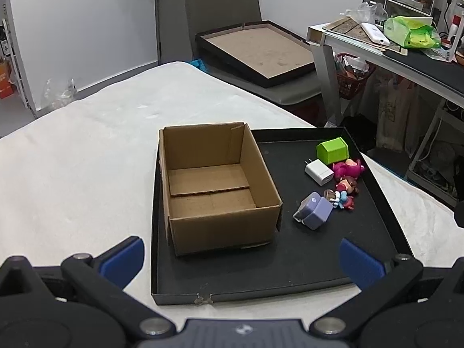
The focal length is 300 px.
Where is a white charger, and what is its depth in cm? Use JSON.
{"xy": [316, 168], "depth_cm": 56.4}
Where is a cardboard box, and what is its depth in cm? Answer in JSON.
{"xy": [222, 199], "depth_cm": 50.6}
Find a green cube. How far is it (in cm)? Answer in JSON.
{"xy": [334, 150], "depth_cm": 56.6}
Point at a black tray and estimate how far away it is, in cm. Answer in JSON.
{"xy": [300, 261], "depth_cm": 43.6}
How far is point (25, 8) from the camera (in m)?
1.057
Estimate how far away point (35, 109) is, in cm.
140.3
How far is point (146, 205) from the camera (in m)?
0.495
